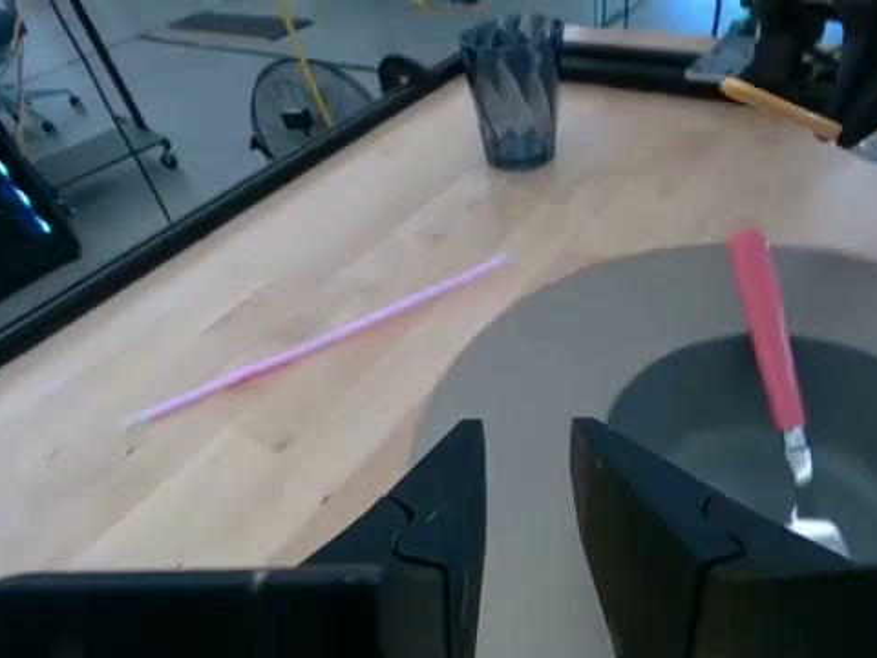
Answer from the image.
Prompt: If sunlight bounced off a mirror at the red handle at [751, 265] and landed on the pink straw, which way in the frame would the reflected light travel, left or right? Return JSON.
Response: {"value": "left"}

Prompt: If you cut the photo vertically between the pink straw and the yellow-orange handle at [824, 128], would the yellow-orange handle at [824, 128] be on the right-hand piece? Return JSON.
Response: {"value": "yes"}

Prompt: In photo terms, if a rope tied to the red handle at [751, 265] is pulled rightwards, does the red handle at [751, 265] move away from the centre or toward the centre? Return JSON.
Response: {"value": "away from the centre"}

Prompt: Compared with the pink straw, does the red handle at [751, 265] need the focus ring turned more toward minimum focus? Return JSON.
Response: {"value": "yes"}

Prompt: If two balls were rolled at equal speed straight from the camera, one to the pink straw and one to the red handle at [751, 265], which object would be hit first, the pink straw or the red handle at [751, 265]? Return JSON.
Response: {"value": "the red handle"}

